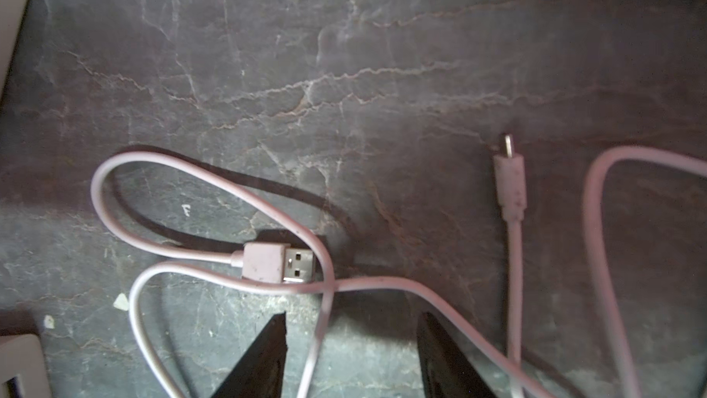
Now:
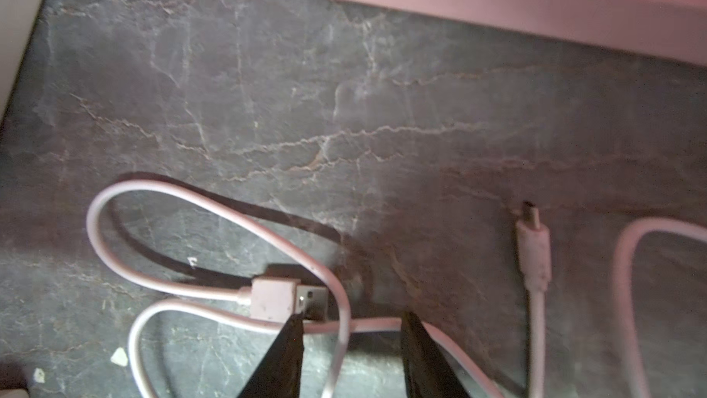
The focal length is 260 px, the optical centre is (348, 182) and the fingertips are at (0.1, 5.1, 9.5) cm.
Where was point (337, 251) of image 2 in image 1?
[322, 193]
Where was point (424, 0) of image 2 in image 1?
out of view
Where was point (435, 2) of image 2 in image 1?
out of view
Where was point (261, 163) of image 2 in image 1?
[249, 110]
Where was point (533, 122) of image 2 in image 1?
[511, 57]
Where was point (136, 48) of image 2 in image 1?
[128, 3]
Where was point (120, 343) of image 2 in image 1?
[122, 289]
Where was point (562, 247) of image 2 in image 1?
[540, 181]
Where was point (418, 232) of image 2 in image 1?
[400, 172]
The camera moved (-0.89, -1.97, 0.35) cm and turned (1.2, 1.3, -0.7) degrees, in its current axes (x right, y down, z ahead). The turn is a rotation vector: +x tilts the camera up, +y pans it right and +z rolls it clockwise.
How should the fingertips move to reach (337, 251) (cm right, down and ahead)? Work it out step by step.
Same point in image 1: (322, 193)
Lens distortion: small, but non-square pixels can throw off triangulation
Depth ≈ 10.6 cm
Right of the camera ≈ -0.4 cm
Down from the camera ≈ 2.6 cm
From the fingertips = (right, down, depth) - fingertips = (-0.4, 2.6, 10.6) - (0.1, 5.1, 9.5) = (-0.5, -2.5, 1.1) cm
Would closing now pinch that exact spot? no
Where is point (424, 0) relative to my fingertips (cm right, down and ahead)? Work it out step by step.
Same point in image 1: out of view, so can't triangulate
Depth ≈ 8.7 cm
Right of the camera ≈ 2.6 cm
Down from the camera ≈ -5.7 cm
From the fingertips = (right, down, depth) - fingertips = (2.6, -5.7, 8.7) - (0.1, 5.1, 9.5) = (2.5, -10.8, -0.8) cm
Would closing now pinch that exact spot? no
